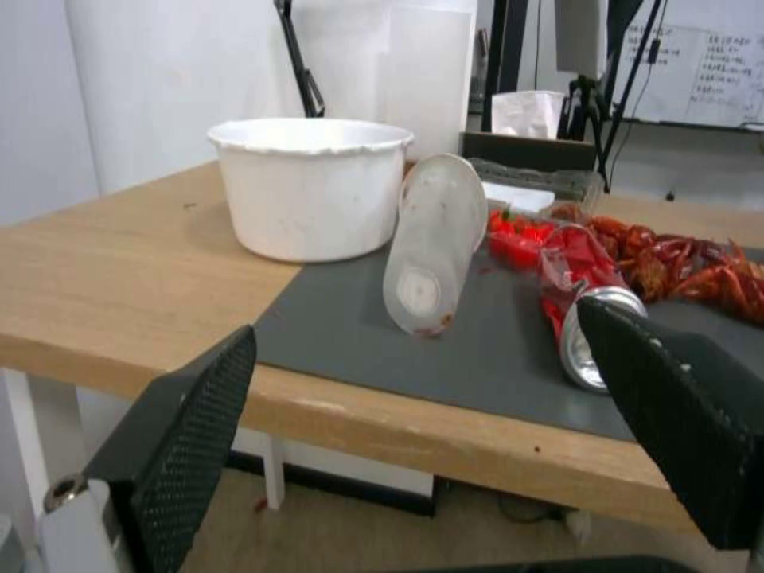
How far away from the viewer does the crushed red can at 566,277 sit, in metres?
0.296 metres
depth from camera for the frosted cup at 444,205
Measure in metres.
0.321 metres
